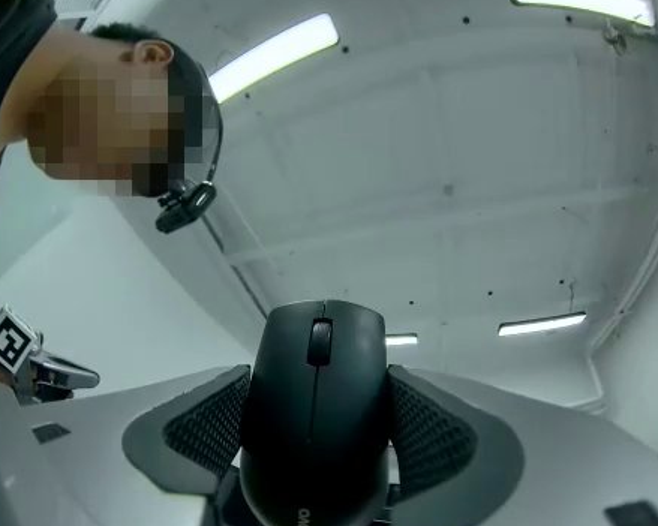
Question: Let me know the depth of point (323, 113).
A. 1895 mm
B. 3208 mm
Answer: A. 1895 mm

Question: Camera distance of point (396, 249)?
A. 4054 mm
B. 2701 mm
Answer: B. 2701 mm

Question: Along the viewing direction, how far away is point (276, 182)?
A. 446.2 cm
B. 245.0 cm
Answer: B. 245.0 cm

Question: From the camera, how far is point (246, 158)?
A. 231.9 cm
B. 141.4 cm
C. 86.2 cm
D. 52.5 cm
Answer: A. 231.9 cm

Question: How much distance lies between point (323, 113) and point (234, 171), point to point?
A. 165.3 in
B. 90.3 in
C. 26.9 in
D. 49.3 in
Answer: D. 49.3 in

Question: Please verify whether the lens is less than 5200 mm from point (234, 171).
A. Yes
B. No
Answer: A. Yes

